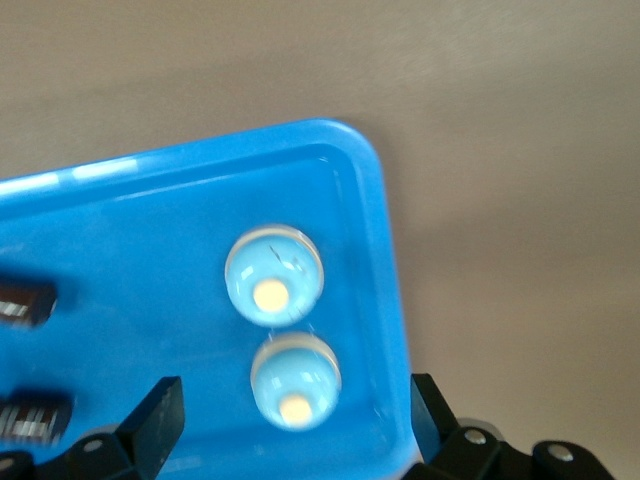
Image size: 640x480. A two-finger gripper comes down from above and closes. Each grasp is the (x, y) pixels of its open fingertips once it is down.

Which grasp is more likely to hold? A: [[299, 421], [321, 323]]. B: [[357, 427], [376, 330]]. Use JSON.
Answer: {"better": "A", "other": "misses"}

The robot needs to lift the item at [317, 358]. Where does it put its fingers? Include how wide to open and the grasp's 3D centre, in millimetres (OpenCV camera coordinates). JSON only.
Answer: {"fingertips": [[241, 372], [349, 376]], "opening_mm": 77, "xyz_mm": [-19, 95, 276]}

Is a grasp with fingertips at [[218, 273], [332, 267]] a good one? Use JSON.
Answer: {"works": true}

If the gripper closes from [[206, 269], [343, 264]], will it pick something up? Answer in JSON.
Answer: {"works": true}

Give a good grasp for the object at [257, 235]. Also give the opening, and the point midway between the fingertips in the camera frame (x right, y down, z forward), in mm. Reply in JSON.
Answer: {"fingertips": [[209, 257], [337, 279]], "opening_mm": 84, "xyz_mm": [-31, 18, 253]}

